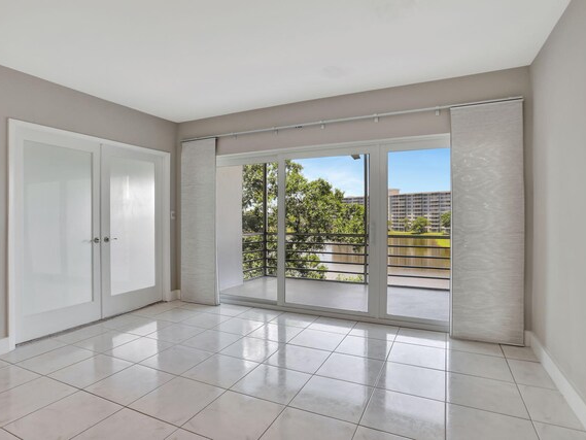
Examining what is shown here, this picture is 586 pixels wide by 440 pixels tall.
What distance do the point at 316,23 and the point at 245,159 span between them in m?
2.30

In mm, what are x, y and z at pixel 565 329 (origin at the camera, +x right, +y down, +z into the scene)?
(1844, 737, 2146)

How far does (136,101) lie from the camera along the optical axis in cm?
388

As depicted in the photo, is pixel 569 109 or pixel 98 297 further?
pixel 98 297

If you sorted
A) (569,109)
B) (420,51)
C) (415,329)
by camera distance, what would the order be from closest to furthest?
1. (569,109)
2. (420,51)
3. (415,329)

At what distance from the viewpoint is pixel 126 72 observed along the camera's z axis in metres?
3.09

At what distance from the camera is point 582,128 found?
190cm

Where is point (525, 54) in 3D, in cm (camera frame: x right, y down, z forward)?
(194, -138, 265)

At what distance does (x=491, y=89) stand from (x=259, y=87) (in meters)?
2.26

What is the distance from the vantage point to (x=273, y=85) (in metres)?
3.36

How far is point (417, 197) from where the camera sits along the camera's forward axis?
345 centimetres

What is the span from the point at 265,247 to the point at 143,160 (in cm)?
226

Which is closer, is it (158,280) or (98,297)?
(98,297)

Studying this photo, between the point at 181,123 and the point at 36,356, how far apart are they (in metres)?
3.25

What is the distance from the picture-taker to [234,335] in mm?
3356

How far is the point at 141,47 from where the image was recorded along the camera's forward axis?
103 inches

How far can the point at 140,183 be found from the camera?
4367 millimetres

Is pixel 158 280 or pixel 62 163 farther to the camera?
pixel 158 280

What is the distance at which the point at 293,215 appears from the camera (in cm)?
438

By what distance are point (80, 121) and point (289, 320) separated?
317 cm

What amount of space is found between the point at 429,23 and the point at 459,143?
1225 mm

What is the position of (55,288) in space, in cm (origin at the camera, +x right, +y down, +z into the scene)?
(-245, 70, 346)

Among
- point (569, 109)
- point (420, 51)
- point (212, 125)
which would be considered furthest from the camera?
point (212, 125)
